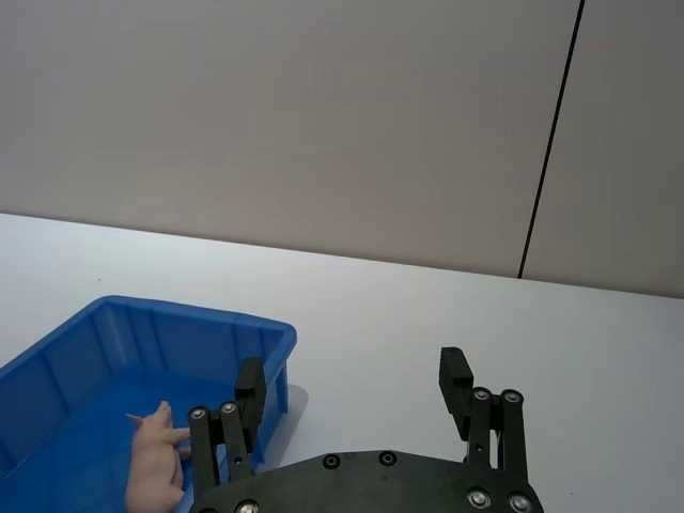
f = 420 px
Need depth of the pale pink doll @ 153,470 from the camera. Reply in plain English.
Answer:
The pale pink doll @ 153,470 has a depth from the camera of 260 mm.
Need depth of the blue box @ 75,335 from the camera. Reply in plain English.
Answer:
The blue box @ 75,335 has a depth from the camera of 325 mm.
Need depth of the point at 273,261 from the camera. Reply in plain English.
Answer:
The point at 273,261 has a depth from the camera of 554 mm.
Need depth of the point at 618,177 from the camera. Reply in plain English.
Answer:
The point at 618,177 has a depth from the camera of 448 mm.
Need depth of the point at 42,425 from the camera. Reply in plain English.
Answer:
The point at 42,425 has a depth from the camera of 301 mm.
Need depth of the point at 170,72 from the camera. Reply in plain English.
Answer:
The point at 170,72 has a depth from the camera of 514 mm.
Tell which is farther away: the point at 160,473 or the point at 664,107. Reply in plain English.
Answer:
Measured from the camera, the farther of the point at 160,473 and the point at 664,107 is the point at 664,107.
